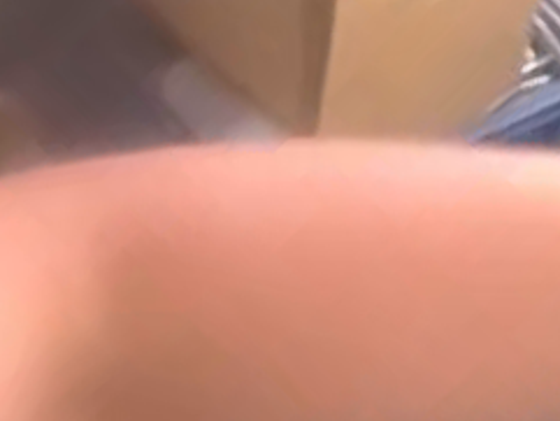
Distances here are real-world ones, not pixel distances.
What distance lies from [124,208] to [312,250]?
0.166ft

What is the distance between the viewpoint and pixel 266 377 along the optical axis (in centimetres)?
36.5

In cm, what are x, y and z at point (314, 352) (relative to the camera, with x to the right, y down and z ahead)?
(0.9, 3.7, 36.5)

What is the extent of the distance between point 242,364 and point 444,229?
63 millimetres

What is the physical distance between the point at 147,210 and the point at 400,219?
6.7cm

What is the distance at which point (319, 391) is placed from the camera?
0.372m

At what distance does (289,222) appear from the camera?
0.346 m

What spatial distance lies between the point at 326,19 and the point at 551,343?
17.64 inches

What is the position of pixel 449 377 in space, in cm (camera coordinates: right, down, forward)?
(4.5, 4.5, 37.8)

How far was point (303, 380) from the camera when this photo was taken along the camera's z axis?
369mm

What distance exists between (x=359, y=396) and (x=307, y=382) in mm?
16

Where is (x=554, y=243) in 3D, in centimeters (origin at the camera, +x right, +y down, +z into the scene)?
(7.1, 0.8, 36.4)

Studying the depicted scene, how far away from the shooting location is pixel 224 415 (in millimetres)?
366

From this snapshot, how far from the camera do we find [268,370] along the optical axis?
363 mm

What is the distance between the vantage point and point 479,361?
37.7 cm

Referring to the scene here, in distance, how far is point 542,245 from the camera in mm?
364

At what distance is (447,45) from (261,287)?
54.7 cm

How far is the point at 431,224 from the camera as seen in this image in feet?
1.173
